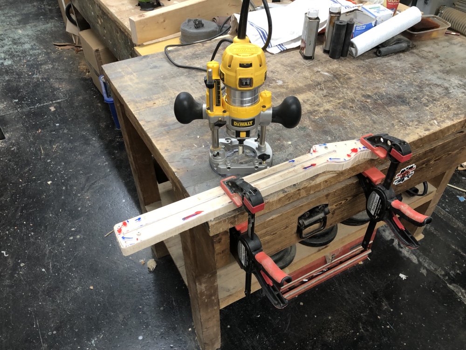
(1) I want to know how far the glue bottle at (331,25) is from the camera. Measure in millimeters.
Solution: approximately 1338 mm
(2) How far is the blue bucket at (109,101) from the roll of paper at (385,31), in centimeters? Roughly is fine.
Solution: approximately 113 cm
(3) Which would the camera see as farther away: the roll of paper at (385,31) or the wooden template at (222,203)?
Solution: the roll of paper
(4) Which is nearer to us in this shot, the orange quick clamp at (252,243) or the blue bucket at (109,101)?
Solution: the orange quick clamp
